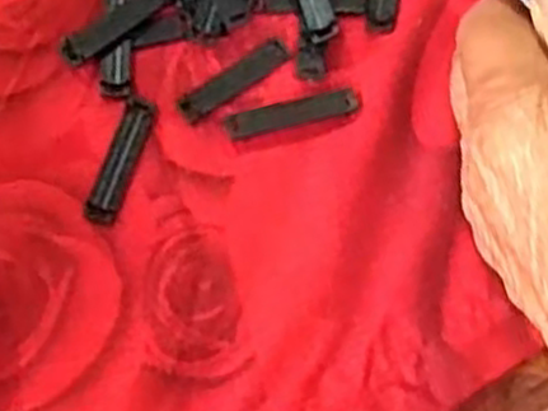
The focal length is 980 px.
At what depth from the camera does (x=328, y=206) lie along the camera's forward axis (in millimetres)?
334

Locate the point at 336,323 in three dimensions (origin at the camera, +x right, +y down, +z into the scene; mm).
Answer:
(20, 38, 318)

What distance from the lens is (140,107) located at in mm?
346

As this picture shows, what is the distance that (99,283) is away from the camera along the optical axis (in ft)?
1.06

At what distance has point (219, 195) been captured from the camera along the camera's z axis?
13.19 inches

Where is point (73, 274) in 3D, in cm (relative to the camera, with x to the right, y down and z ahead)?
(-6.5, 2.2, 32.2)

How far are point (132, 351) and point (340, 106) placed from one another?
0.365 feet

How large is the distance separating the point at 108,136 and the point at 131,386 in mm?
87

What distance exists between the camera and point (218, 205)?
0.33 metres

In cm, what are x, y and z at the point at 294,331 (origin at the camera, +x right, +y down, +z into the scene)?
(0.7, 4.1, 31.7)

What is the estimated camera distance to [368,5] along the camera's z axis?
1.190 ft

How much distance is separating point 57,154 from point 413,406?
0.14m

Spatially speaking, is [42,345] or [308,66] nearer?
[42,345]

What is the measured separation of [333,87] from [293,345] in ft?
0.31

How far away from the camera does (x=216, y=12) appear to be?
0.35 m

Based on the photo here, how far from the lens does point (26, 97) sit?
0.34 metres

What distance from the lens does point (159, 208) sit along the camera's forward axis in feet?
1.09

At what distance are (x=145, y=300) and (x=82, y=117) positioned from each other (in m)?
0.07

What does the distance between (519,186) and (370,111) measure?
0.14 meters

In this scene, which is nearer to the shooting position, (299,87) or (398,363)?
(398,363)
